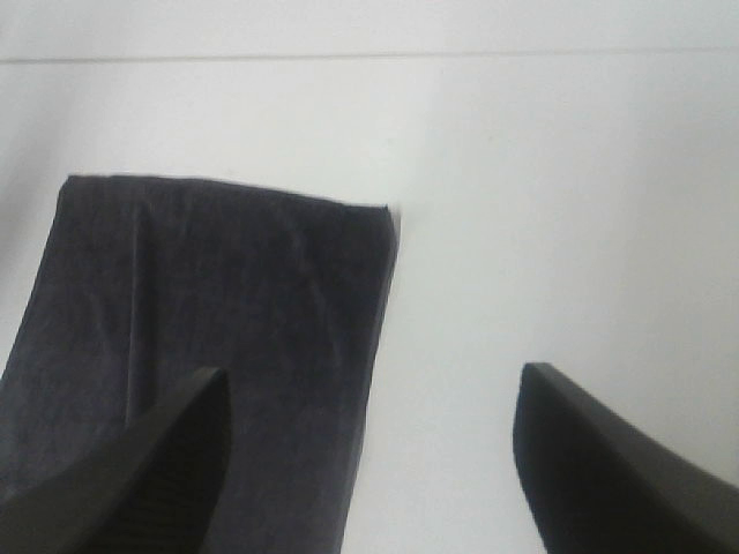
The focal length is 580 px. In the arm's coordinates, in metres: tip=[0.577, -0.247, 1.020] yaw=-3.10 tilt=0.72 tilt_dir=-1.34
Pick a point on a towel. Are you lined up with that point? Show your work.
Towel: at (221, 323)
Spot straight below the gripper: (427, 447)
Offset right in the image ≈ -0.157 m
Offset up in the image ≈ 0.092 m
Image right, in the arm's axes = (cos(yaw), sin(yaw)) = (cos(-3.10), sin(-3.10)) = (-0.999, -0.042)
Image up, in the arm's axes = (-sin(yaw), cos(yaw)) = (0.042, -0.999)
Move = offset right * image right + offset up * image up = -0.157 * (-0.999, -0.042) + 0.092 * (0.042, -0.999) = (0.161, -0.085) m
Goal = tip + move = (0.577, -0.247) + (0.161, -0.085) = (0.738, -0.332) m
Length of the move = sqrt(0.161^2 + (-0.085)^2) = 0.182 m
Lined up (within 0.02 m)? 0.182 >= 0.02, so no
